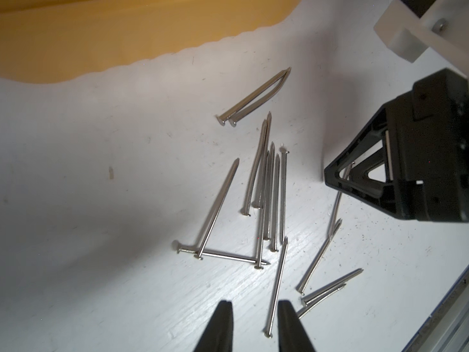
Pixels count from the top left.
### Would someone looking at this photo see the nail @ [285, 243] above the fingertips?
yes

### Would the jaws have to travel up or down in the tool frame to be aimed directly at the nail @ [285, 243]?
down

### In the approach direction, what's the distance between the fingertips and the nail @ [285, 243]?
about 8.0cm

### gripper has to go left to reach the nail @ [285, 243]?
no

